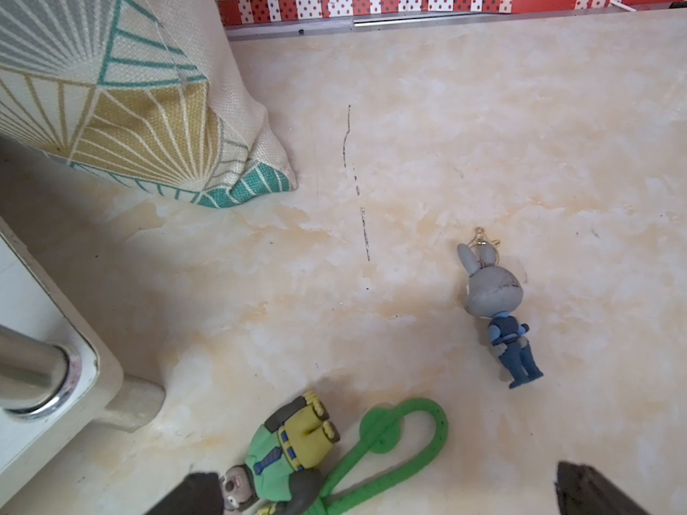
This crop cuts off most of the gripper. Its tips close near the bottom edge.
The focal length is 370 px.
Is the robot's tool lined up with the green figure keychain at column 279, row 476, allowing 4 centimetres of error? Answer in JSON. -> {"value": false}
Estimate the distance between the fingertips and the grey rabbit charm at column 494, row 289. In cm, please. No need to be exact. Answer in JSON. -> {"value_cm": 14}
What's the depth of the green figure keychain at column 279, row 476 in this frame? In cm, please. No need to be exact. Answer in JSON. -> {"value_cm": 18}
